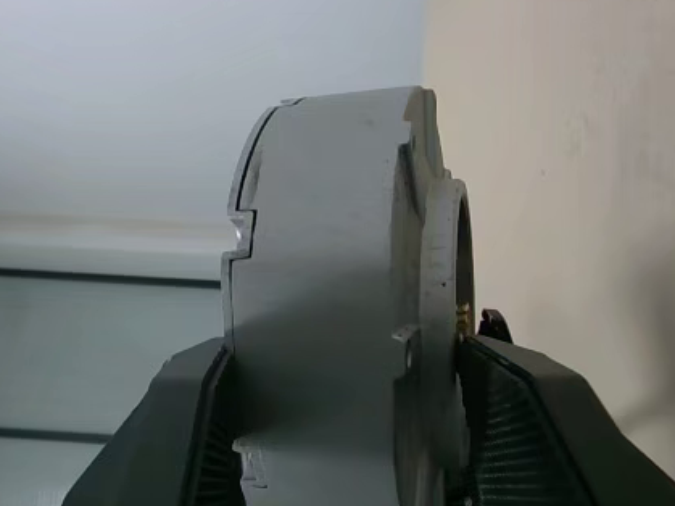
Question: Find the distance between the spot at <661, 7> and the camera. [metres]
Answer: 0.247 metres

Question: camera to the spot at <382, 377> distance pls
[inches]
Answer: 3.3 inches

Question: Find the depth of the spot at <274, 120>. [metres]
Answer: 0.101 metres

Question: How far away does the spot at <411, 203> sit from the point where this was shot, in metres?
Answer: 0.096 metres

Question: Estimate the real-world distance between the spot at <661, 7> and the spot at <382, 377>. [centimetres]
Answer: 22.4 centimetres

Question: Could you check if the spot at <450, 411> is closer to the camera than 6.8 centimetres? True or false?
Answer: false

